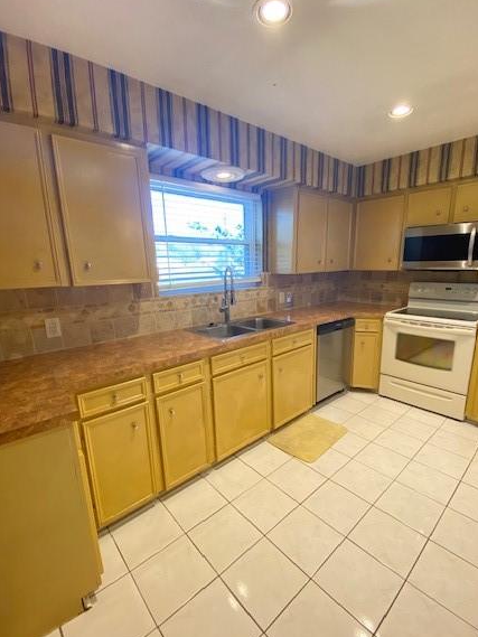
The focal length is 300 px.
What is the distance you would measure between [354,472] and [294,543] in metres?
0.71

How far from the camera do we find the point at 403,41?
4.75 ft

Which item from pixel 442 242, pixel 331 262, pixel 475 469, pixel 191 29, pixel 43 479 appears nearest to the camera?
pixel 43 479

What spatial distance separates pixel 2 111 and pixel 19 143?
15 cm

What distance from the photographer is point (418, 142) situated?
2.70 m

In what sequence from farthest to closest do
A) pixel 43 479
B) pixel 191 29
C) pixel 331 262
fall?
1. pixel 331 262
2. pixel 191 29
3. pixel 43 479

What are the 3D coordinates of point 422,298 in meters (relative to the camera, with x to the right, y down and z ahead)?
(2.01, -0.21, 3.17)

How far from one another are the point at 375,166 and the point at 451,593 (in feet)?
11.6

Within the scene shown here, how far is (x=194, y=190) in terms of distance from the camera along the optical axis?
2.51m

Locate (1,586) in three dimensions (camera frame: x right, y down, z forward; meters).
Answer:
(-0.89, 1.01, 1.10)

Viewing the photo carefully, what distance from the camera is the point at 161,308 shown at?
2318 millimetres

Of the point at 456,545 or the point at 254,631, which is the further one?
the point at 456,545

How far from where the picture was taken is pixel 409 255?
3034mm

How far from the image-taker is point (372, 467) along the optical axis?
6.71ft

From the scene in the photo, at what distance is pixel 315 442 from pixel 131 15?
2.73m

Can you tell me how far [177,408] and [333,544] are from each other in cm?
113

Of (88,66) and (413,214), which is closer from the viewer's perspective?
(88,66)

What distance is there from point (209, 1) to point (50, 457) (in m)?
1.91

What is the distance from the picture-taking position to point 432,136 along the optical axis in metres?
2.55

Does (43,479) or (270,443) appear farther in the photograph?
(270,443)

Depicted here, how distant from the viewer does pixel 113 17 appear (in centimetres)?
132

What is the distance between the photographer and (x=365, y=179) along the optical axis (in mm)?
3332

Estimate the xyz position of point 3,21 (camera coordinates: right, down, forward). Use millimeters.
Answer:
(-990, -1249, 1336)
